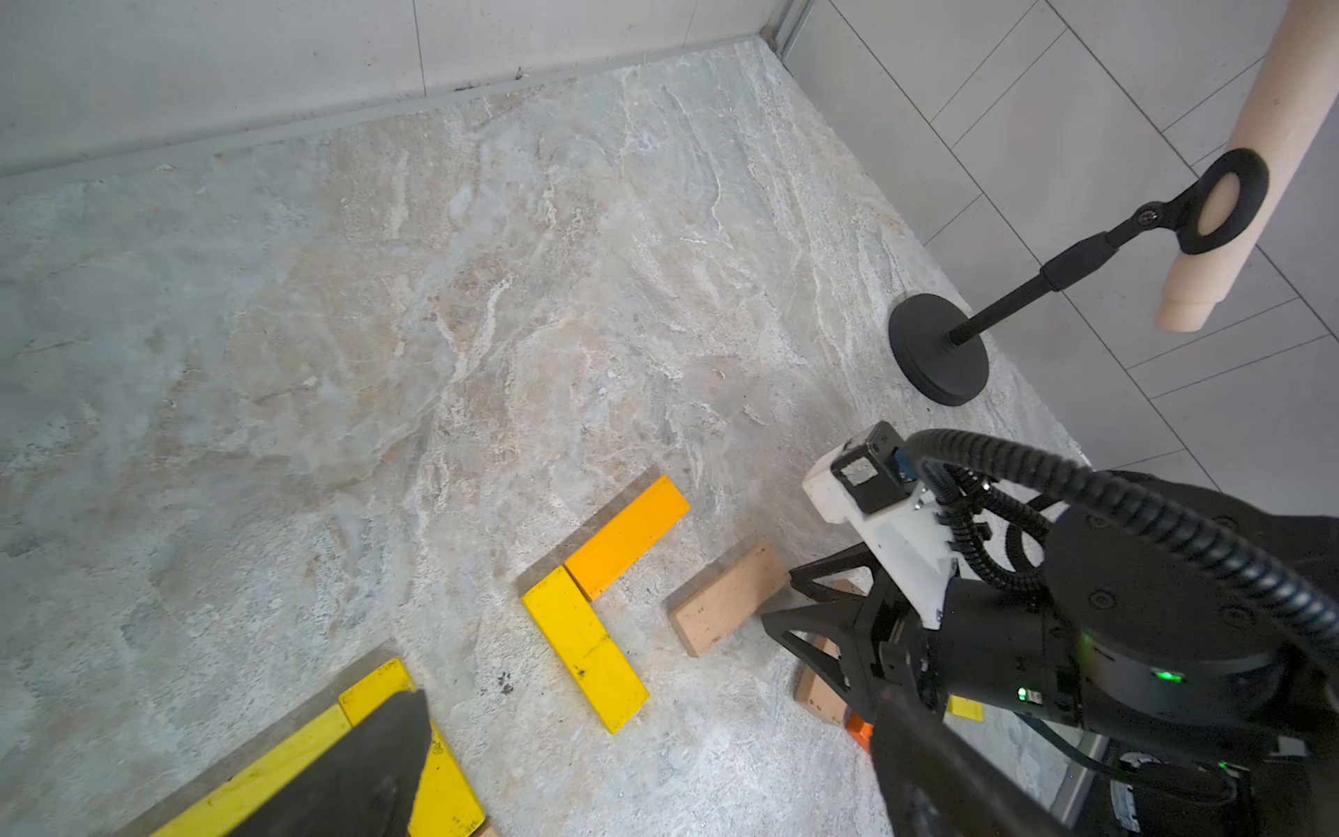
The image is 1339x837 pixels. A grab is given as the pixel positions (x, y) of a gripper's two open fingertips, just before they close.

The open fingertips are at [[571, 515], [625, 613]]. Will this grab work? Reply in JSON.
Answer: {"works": true}

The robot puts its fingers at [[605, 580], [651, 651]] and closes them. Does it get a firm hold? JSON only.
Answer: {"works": false, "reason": "finger_hits_object"}

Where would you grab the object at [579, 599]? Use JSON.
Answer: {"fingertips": [[585, 520], [633, 586]]}

